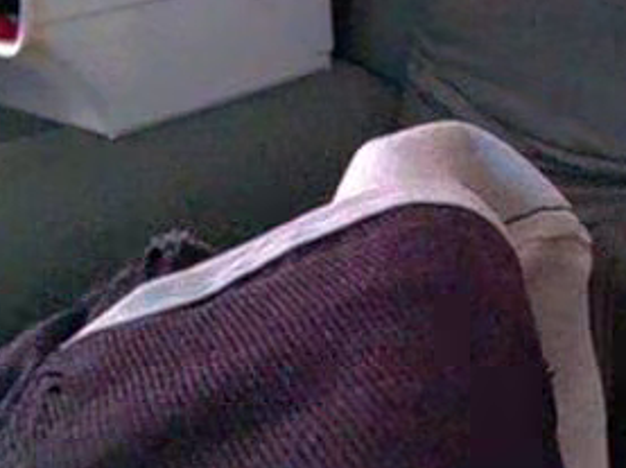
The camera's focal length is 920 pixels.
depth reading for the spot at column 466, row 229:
8 cm
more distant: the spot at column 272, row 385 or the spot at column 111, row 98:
the spot at column 111, row 98
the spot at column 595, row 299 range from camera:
9 cm
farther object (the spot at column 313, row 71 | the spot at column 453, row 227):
the spot at column 313, row 71
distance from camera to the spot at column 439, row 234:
7 cm
